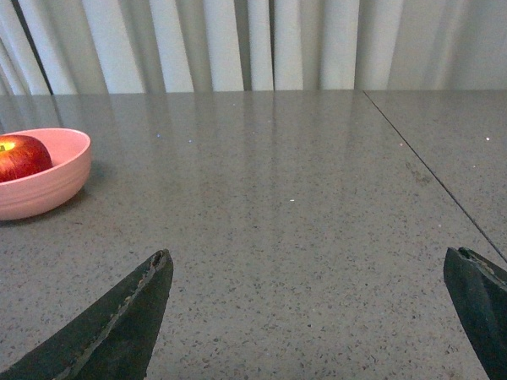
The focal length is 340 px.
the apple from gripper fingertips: 13.4 inches
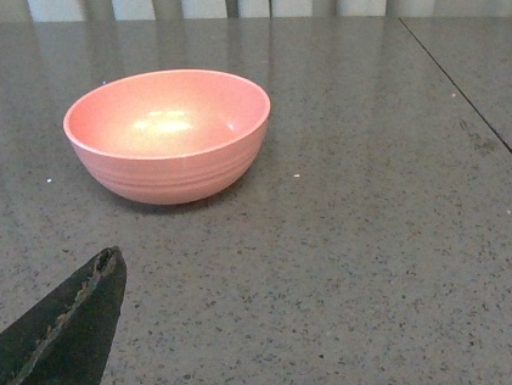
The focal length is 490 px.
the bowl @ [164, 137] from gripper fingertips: 11.9 inches
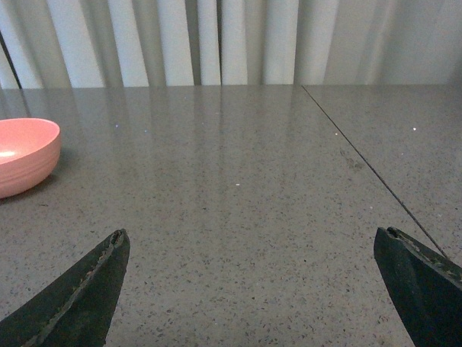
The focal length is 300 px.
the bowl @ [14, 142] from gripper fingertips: 16.0 inches
